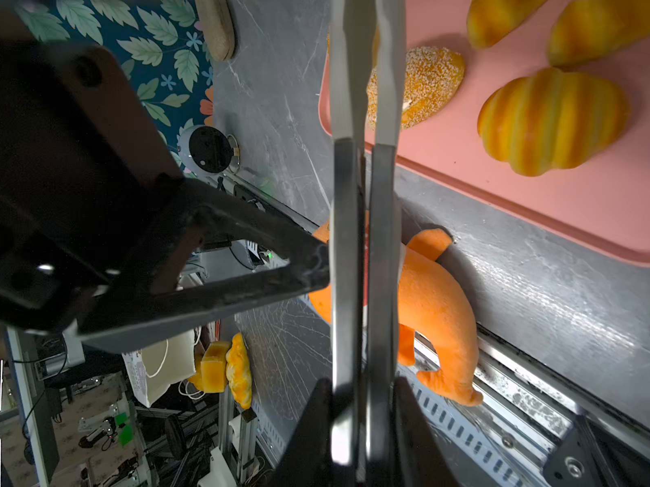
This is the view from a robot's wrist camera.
Query: How far from the camera would you say the spot at column 389, row 432 is?
1) 15.0 centimeters 2) 3.6 centimeters 3) 7.3 centimeters 4) 1.8 centimeters
Result: 3
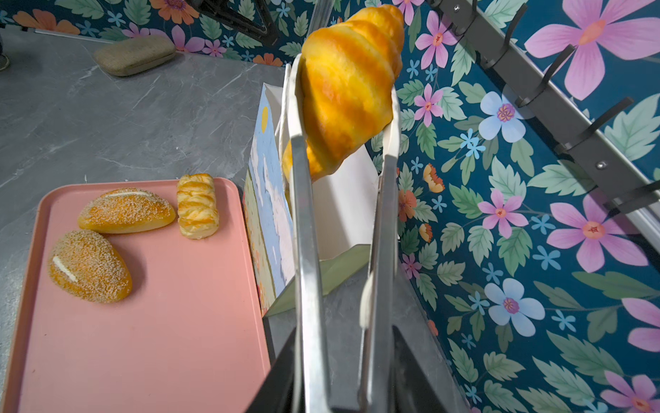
Query: How far from the camera would you say the spot at column 136, row 291 is?
1) 19.2 centimeters 2) 37.2 centimeters
Result: 2
